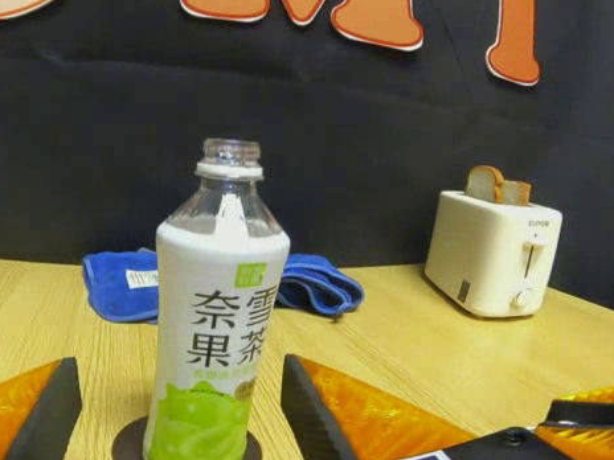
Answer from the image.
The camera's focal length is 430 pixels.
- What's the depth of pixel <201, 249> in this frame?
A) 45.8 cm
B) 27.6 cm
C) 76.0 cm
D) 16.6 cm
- D
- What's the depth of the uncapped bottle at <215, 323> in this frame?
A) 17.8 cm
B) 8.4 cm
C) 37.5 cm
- A
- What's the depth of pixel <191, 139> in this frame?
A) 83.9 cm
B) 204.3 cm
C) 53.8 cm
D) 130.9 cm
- C
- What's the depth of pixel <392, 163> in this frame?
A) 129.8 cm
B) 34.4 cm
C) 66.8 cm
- C
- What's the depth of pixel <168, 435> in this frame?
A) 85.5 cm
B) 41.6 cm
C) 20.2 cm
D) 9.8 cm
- C
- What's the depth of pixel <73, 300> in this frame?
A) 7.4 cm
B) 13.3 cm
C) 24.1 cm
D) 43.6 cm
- D
